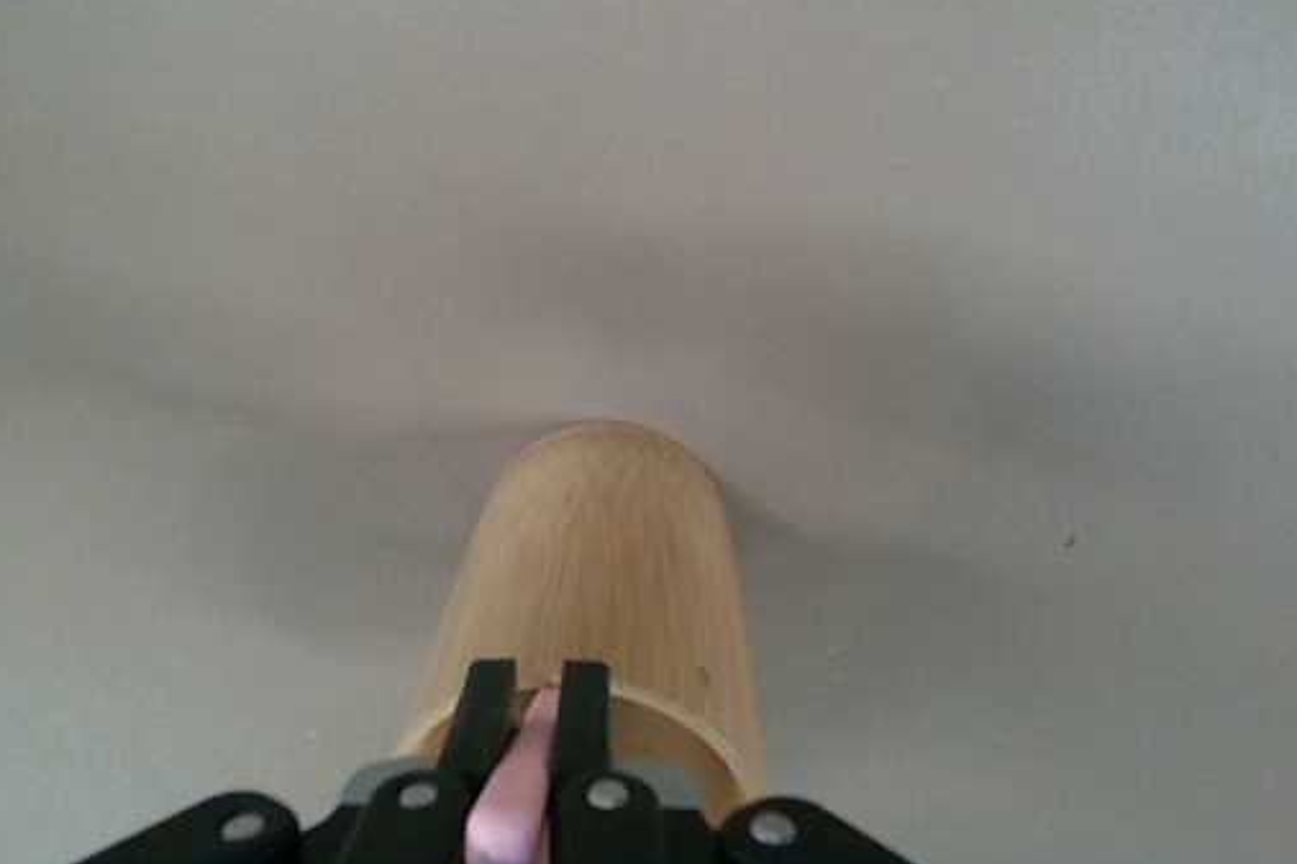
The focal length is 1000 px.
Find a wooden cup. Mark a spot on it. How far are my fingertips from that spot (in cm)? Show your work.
Where the fingertips would meet: at (543, 724), depth ~ 16.4 cm
Wooden cup: at (598, 557), depth ~ 23.6 cm
Forward = object depth - fingertip depth = 23.6 - 16.4 = 7.2 cm
Right of the fingertips ~ 0.8 cm
Down from the fingertips ~ -1.4 cm
Total distance = sqrt(forward**2 + right**2 + down**2) = sqrt(7.2**2 + 0.8**2 + (-1.4)**2) = 7.4 cm
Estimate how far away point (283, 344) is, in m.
0.31
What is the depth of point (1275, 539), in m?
0.31
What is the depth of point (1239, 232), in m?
0.28
